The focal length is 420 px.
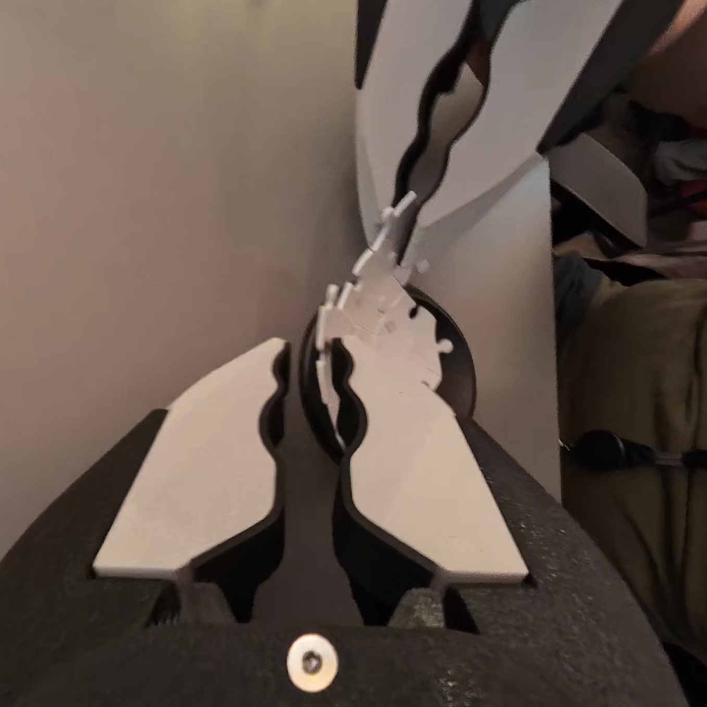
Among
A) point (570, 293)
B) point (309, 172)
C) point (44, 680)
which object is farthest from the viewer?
point (570, 293)

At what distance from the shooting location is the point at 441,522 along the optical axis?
0.07 meters

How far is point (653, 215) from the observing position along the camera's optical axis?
156.5 centimetres

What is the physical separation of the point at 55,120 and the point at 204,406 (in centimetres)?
11.9

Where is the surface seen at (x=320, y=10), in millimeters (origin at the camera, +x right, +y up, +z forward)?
(-17, 160, 204)

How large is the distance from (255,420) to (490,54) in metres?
0.13

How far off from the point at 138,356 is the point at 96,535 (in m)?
0.09

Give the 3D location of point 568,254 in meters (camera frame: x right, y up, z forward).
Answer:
(0.236, 0.107, 0.495)

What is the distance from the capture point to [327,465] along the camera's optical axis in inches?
6.48

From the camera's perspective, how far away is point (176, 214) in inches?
5.94

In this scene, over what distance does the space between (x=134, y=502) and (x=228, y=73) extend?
0.17m

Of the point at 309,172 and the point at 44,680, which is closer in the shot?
the point at 44,680

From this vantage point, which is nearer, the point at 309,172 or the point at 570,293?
the point at 309,172

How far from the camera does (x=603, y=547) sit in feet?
1.15

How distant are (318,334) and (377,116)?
0.08m

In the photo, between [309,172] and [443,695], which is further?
[309,172]

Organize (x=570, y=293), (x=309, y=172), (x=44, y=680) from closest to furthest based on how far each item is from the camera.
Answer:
(x=44, y=680) < (x=309, y=172) < (x=570, y=293)

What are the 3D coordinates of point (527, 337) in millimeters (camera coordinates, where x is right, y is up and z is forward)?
(94, 7, 240)

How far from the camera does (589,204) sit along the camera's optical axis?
0.50 m

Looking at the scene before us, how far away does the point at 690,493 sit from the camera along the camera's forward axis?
311 mm

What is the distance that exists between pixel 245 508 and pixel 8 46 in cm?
17.0

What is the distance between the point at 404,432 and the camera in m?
0.09

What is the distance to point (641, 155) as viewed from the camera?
72.55 inches
